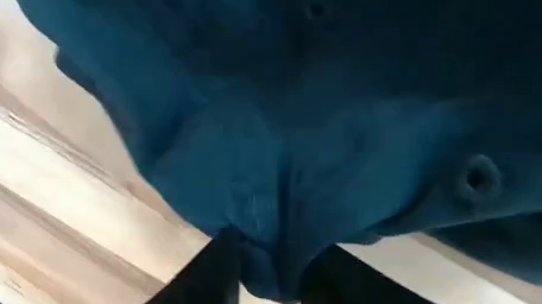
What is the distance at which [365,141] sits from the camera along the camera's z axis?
111 mm

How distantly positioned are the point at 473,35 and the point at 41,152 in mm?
184

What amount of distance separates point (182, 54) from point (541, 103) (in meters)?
0.103

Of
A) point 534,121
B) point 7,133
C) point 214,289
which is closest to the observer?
point 214,289

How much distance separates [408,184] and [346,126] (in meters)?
0.023

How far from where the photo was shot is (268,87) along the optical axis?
0.120 metres

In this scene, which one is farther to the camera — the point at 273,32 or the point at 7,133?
the point at 7,133

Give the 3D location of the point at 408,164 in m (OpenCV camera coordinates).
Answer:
(0.037, 0.004, 0.110)

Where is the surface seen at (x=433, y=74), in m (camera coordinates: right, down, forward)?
(0.047, -0.022, 0.119)

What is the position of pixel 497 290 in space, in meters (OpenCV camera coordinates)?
(0.083, 0.051, 0.146)

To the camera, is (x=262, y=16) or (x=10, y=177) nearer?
(x=262, y=16)

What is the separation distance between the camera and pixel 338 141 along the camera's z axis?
0.112 metres

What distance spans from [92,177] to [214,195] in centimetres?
9.1

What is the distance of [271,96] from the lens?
0.119 meters

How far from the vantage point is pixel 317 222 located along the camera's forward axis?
110mm

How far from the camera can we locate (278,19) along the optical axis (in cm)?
12.3

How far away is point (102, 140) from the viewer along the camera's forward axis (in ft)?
0.549

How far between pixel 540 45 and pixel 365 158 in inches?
2.16

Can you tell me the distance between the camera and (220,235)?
0.318 ft

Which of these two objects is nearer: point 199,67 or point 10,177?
point 199,67

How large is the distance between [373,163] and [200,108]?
5.4cm

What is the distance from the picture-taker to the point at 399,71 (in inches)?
4.70

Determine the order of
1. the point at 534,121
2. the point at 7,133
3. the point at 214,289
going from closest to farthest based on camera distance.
the point at 214,289 → the point at 534,121 → the point at 7,133
